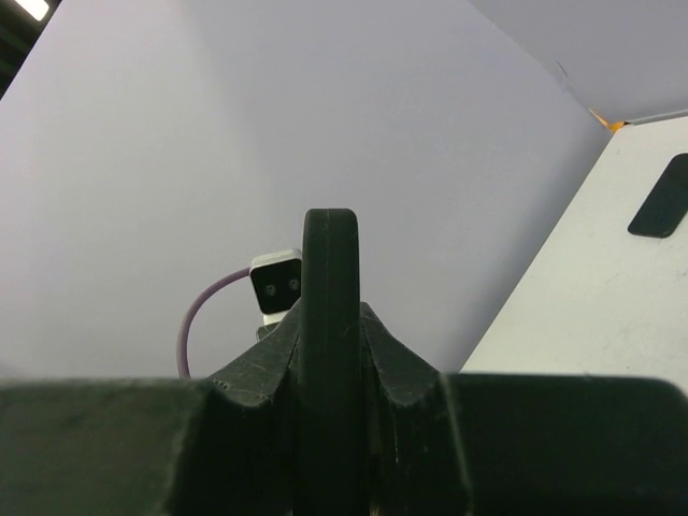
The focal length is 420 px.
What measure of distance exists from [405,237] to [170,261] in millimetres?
429

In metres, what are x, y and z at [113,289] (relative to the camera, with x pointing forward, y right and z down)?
(0.712, -0.387, 0.056)

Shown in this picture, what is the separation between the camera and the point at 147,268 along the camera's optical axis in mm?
720

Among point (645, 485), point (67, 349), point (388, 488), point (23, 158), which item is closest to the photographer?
point (645, 485)

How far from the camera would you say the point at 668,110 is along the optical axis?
73.7cm

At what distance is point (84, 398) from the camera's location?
0.033 m

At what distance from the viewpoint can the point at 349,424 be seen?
7.7 centimetres

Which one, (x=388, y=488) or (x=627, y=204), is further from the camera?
(x=627, y=204)

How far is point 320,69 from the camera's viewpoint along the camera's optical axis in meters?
0.740

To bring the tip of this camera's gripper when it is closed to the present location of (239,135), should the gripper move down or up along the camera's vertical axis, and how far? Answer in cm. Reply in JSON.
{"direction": "up", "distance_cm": 22.6}

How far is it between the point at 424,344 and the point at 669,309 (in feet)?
1.368

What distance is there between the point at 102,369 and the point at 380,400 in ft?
2.624

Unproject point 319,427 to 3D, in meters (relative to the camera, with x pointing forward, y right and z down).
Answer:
(0.076, -0.004, 0.031)

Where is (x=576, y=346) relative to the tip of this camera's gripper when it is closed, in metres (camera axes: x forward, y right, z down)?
(0.482, 0.356, 0.117)

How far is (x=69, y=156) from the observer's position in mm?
674

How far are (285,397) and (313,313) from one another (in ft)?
0.079

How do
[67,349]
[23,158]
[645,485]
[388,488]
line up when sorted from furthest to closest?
[67,349], [23,158], [388,488], [645,485]

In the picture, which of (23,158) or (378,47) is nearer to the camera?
(23,158)

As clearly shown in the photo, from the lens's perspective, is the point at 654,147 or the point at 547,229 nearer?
the point at 654,147

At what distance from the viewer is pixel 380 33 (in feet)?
2.474

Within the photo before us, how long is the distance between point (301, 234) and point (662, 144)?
0.635 m

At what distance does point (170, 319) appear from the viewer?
29.08 inches

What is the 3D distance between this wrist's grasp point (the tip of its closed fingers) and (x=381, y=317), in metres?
0.686

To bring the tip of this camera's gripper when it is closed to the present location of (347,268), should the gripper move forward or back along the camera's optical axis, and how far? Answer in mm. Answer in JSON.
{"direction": "back", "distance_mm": 53}

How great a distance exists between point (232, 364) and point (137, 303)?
2.352ft

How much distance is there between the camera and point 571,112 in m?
0.856

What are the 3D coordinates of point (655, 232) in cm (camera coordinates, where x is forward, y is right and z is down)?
(61.8, 46.3, -3.5)
